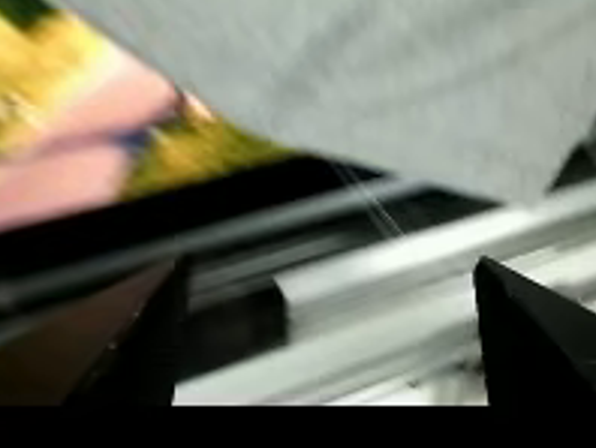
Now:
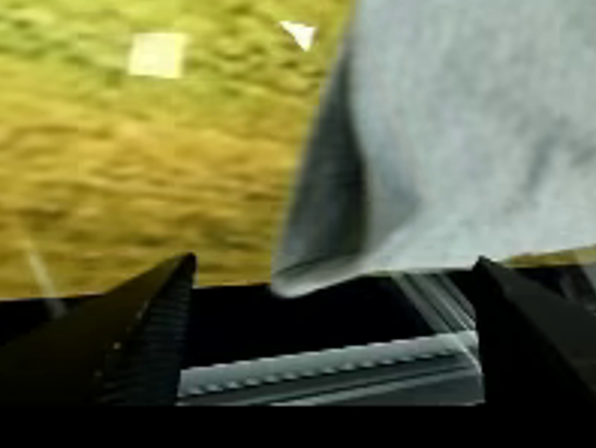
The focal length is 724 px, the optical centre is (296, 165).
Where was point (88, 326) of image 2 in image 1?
on the gripper
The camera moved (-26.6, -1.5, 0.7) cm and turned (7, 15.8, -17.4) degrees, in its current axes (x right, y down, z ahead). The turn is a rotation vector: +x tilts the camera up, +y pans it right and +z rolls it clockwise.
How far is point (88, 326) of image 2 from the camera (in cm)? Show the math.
Same point in image 1: it moves with the camera, so can't triangulate
Depth ≈ 8.6 cm
